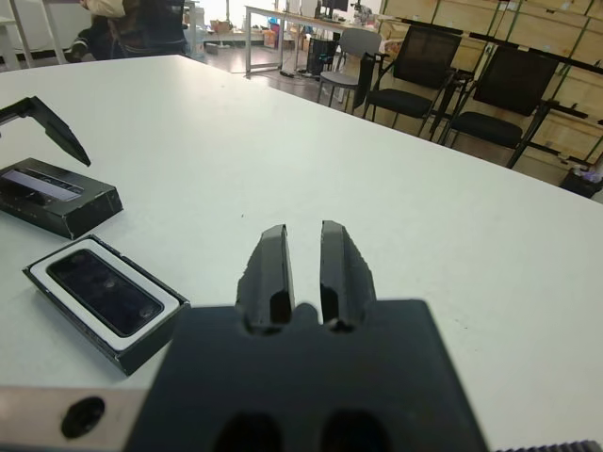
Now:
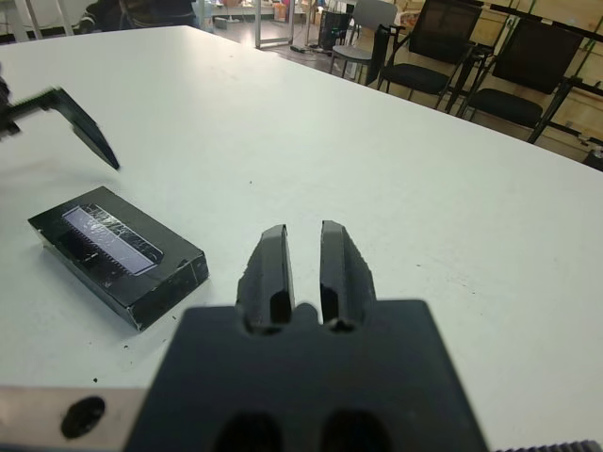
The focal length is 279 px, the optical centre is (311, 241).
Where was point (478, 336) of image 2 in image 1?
[467, 370]
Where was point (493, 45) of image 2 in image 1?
[473, 71]
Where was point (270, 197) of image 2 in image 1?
[260, 229]
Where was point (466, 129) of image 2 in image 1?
[449, 156]
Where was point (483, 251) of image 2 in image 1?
[469, 281]
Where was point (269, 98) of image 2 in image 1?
[259, 127]
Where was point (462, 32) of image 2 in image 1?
[443, 59]
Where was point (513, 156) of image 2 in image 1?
[495, 182]
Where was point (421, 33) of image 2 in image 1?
[405, 60]
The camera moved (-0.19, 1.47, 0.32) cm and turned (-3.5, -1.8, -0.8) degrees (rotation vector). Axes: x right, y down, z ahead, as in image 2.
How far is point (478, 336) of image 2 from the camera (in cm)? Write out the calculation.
In image 1: (467, 370)
Lens distortion: small
Without the rotation = (467, 370) rotated by (3.5, 1.8, 0.8) degrees = (473, 354)
Shift in y = 354 - 336 = 18 px
Pixels from centre = 354 - 241 = 113 px
Depth = (focal length * move down - pixels from centre * move ahead) / shift = (279 * 1.47 - 113 * 0.32) / 18 = (410.13 - 36.16) / 18 = 373.97 / 18 = 20.8 cm
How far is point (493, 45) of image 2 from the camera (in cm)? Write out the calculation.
In image 1: (473, 71)
Lens distortion: small
Without the rotation = (473, 71) rotated by (3.5, 1.8, 0.8) degrees = (495, 46)
Shift in x = 495 - 493 = 2 px, too small to triangulate
Depth by eye ~ 188.6 cm
